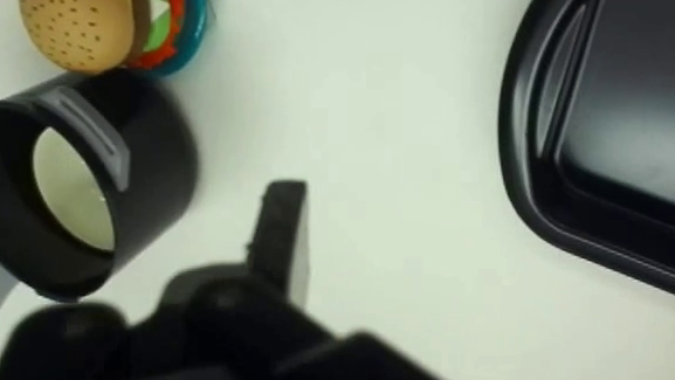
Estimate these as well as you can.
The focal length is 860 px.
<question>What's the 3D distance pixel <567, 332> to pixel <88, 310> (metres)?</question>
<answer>0.364 metres</answer>
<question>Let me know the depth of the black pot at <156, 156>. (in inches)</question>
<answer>18.2 inches</answer>
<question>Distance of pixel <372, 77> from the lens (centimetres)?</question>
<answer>42.7 centimetres</answer>
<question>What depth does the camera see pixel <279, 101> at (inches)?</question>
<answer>18.2 inches</answer>
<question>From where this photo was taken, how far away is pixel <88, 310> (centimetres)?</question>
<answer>11.4 centimetres</answer>
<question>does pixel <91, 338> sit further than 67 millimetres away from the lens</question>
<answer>yes</answer>
